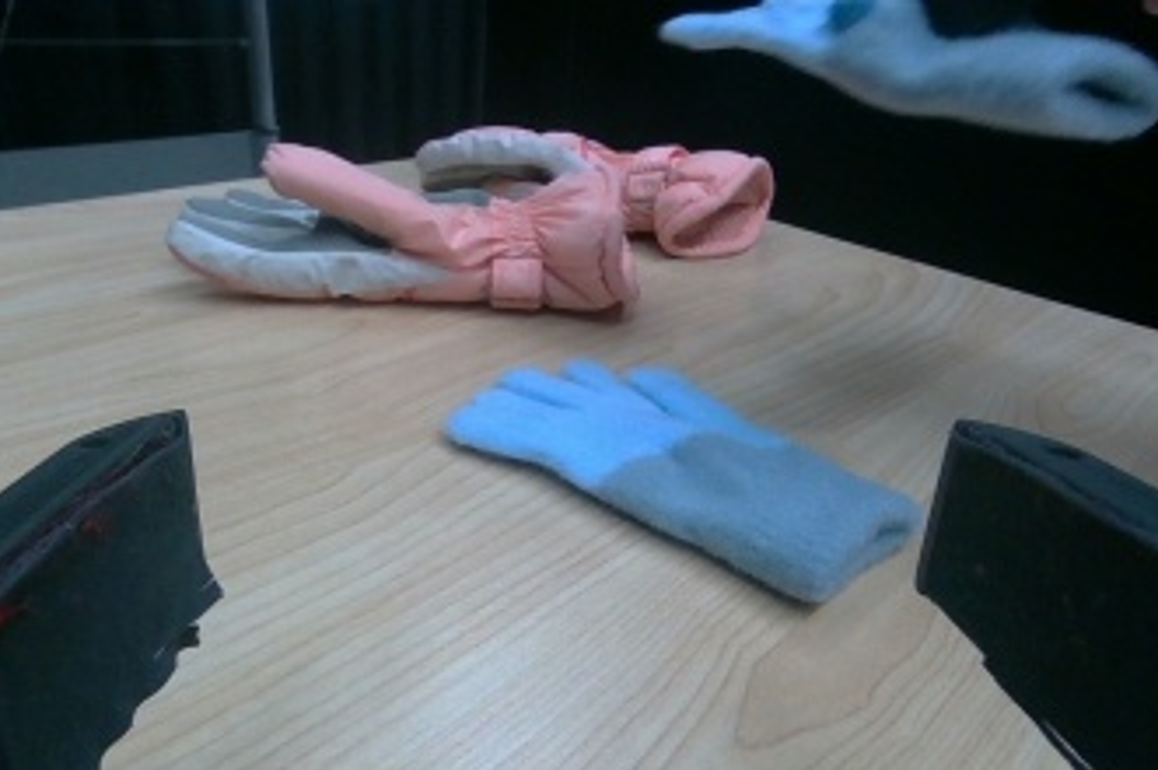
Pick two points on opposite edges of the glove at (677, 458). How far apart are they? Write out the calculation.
True span ≈ 12.8 cm
Edge pixels: (502, 378), (887, 555)
Apparent span = √((887 - 502)² + (555 - 378)²) = 424 px
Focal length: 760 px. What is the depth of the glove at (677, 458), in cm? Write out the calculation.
Distance = focal length · true span / apparent span = 760 · 12.8 / 424 = 22.9 cm
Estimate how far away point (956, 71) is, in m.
0.197
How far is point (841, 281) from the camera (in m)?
0.410
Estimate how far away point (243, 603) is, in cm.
18.1
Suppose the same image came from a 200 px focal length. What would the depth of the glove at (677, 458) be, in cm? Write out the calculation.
Distance = focal length · true span / apparent span = 200 · 12.8 / 424 = 6.0 cm
